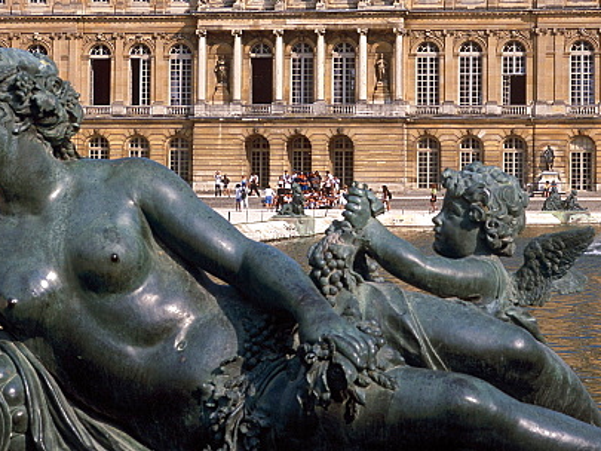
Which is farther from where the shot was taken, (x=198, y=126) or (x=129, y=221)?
(x=198, y=126)

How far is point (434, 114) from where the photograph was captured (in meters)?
53.5

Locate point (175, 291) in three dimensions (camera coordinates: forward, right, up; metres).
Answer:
(3.13, -0.36, -0.19)

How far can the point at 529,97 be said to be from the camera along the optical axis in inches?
2102

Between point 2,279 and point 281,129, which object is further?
point 281,129

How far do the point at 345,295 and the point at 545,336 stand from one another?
352 inches

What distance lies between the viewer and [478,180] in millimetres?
3801

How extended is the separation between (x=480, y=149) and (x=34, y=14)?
79.1 feet

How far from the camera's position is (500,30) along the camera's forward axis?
5320 cm

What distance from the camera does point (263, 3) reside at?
54.6 metres

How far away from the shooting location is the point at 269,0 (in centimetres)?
5455

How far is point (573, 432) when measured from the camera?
115 inches

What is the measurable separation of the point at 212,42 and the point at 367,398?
5326 cm

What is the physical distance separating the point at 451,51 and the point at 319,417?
5225 cm

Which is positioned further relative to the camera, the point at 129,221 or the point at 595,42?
the point at 595,42

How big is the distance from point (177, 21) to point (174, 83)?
3269mm

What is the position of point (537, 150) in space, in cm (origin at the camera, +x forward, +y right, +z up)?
(5299, 1169, 372)

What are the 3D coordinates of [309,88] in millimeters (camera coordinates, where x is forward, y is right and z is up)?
(54588, 457, 6995)

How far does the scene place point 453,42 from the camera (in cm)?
5369

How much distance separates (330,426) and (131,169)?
95 cm

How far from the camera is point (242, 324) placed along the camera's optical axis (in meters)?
3.13
